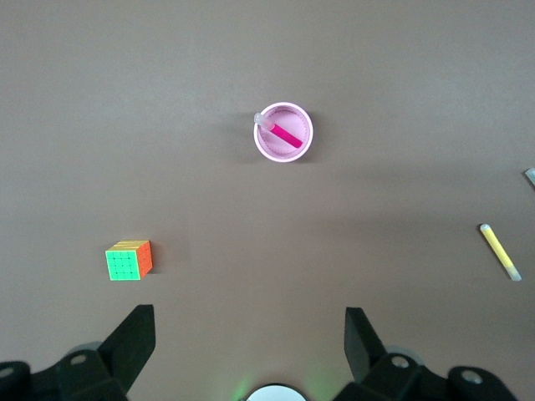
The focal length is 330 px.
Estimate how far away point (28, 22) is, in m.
0.57
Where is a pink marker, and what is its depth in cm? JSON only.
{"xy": [261, 120], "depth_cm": 48.0}
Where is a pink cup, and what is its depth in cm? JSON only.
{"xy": [287, 114], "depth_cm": 57.0}
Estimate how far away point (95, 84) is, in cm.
58.3
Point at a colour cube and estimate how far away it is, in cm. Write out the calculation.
Position in the image: (129, 258)
Opposite edges: (107, 261), (150, 258)
Span in pixels = sqrt((150 - 107)^2 + (261 - 258)^2) = 43 px
True span ≈ 7.6 cm
Depth = focal length * true span / span in pixels = 330 * 7.6 / 43 = 58.3 cm
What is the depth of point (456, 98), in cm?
55.7
